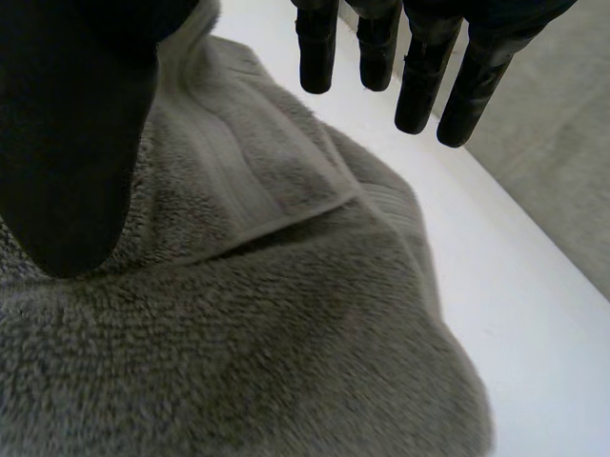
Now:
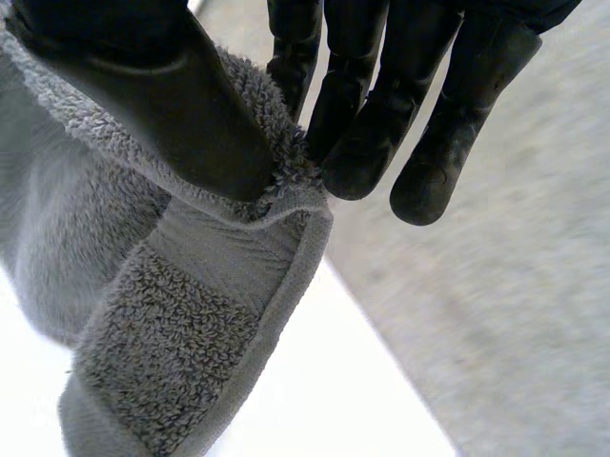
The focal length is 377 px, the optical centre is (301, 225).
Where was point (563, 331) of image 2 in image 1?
out of view
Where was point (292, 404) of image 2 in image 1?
out of view
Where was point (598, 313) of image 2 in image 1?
out of view
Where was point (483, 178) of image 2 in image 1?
out of view
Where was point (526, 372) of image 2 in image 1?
out of view
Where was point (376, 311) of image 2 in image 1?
out of view
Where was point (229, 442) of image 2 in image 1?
out of view
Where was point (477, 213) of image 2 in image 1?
out of view
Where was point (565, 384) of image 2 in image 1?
out of view
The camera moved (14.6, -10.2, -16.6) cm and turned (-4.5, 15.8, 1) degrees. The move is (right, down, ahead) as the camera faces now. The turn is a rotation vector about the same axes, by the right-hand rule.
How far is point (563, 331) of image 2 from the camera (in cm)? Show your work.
Match in image 1: out of view, so can't triangulate
Depth ≈ 55.1 cm
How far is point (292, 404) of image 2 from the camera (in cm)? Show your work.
Match in image 1: out of view, so can't triangulate
Depth ≈ 47.6 cm
